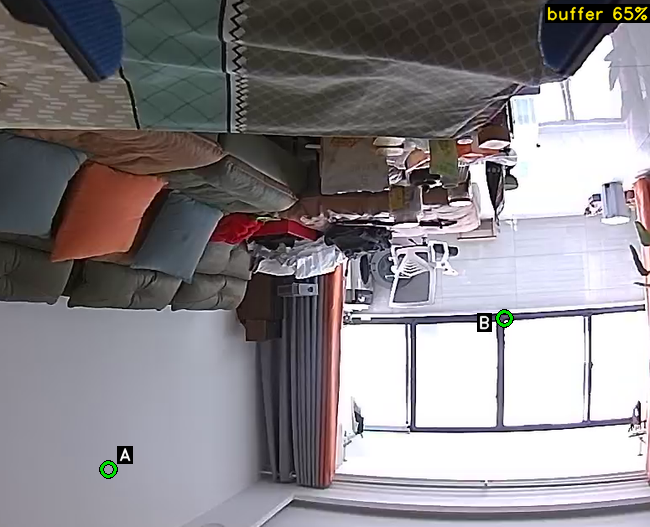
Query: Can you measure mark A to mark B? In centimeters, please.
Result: 371 centimetres
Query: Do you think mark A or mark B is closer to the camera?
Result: mark A
